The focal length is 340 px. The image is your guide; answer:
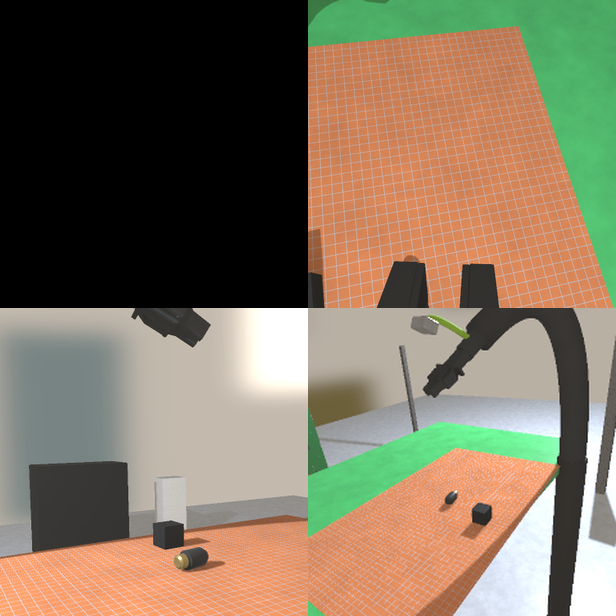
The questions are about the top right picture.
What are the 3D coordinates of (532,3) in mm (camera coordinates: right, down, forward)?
(118, -250, 561)

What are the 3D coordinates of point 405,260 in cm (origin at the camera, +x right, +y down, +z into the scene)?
(-6.4, 12.0, 38.9)

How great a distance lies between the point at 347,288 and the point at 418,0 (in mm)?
431

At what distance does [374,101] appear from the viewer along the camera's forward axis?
0.47m

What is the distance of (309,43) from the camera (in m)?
0.50

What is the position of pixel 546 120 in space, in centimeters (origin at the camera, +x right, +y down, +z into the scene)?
(11.8, -4.8, 47.3)

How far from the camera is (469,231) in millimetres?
405

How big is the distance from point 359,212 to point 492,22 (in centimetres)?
35.2

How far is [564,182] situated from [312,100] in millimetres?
351

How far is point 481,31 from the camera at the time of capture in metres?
0.53

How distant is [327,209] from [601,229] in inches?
13.07

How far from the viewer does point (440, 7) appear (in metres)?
0.55

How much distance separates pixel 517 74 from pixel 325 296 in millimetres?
376

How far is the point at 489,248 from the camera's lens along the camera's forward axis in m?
0.40

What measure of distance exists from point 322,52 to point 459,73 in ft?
0.64

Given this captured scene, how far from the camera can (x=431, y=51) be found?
0.51m

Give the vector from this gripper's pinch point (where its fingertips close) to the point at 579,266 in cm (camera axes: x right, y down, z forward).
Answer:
(14.5, 8.9, 27.9)

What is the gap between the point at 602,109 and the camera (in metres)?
0.48

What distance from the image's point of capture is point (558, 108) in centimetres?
48.1
